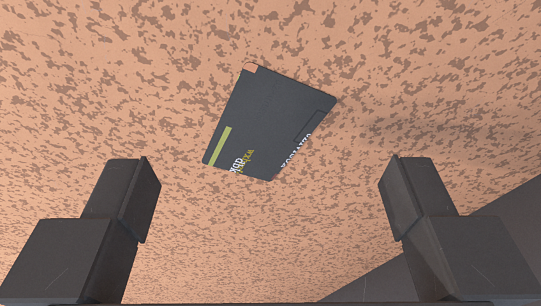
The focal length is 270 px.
Which sits nearest the claw tips: the card at x=265, y=123 or point x=443, y=29? Format: JSON
=> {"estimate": "card at x=265, y=123"}
From the tips of the fingers, how far forward along the approach axis is point x=353, y=54? Measure in inches. Roughly is fine. Format: JSON
=> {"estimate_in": 2}
Which way is point x=457, y=196 from the fingertips, left or right, and how far? Measure in inches. Roughly is fine. Format: JSON Count right as positive.
=> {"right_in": 6}
Teleop check — nudging the hand 0.86 inches forward, would it still be short of point x=457, y=196? Format: JSON
=> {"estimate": true}
Is the target, point x=353, y=54, left or right of where the fingers are? Format: JSON
=> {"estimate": "right"}
